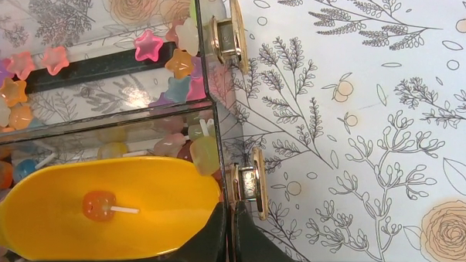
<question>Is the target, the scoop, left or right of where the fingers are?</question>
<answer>left</answer>
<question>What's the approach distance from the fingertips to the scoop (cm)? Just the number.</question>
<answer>1</answer>
